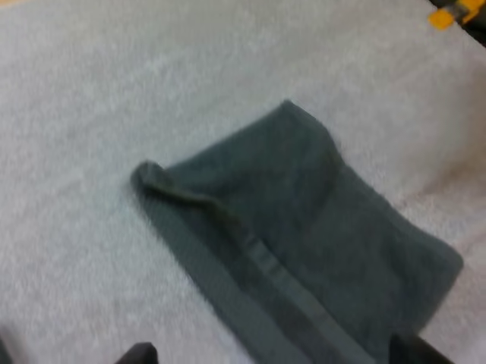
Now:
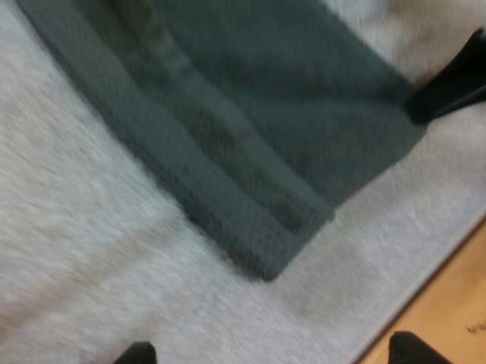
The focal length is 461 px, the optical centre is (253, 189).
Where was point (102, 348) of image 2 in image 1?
out of view
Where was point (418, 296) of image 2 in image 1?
out of view
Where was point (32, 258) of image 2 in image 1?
out of view
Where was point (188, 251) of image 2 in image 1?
out of view
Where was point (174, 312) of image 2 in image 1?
out of view
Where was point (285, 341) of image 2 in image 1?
out of view
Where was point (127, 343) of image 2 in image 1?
out of view
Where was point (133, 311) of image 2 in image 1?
out of view
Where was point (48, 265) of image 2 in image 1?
out of view
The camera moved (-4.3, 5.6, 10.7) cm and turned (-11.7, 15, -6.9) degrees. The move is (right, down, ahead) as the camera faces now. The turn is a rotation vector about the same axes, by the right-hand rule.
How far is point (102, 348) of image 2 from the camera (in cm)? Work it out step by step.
Same point in image 1: out of view, so can't triangulate
Estimated depth ≈ 24.5 cm
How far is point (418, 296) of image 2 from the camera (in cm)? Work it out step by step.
Same point in image 1: out of view, so can't triangulate
Estimated depth ≈ 34.7 cm
